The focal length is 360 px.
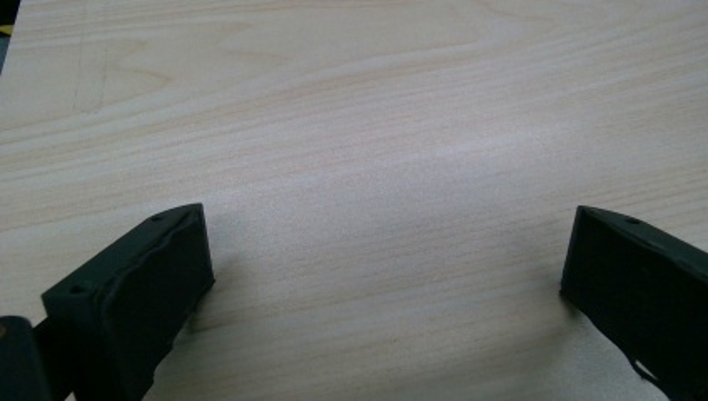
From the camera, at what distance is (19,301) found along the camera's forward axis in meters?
0.100

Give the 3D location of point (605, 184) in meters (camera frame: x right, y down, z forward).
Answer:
(0.081, -0.005, 0.116)

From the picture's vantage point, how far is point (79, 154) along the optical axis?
0.122m

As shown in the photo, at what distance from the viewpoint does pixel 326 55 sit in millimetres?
142

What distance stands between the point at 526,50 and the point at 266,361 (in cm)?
14.2

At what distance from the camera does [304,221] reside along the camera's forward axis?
110mm

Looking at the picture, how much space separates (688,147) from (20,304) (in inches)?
8.36

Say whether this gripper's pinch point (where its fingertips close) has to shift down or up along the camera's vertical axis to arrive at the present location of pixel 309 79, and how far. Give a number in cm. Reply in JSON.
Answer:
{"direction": "up", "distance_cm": 5.3}

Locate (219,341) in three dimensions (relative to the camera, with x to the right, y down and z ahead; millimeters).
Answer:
(-36, 37, 96)

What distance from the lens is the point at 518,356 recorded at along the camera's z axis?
0.093 m

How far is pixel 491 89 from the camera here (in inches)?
5.18

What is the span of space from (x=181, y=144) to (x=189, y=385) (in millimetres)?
76

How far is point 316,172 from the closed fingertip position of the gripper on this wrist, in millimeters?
28

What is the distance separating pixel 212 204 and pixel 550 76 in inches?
5.06

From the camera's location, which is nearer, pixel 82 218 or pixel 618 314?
pixel 618 314

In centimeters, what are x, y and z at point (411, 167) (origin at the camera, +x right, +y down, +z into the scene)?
(1.8, -1.1, 11.7)

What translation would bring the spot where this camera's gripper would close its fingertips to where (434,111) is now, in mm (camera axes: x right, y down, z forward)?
(19, -39, 14)

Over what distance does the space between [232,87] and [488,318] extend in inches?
4.57

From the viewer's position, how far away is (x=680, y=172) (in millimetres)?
118

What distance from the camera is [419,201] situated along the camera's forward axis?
0.371ft

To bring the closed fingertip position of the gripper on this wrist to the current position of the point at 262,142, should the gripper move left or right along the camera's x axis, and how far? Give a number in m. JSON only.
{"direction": "left", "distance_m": 0.041}

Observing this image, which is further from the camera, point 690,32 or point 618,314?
point 690,32

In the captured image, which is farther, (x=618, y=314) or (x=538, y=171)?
(x=538, y=171)

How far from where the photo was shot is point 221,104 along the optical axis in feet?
0.431

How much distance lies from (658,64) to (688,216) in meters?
0.067
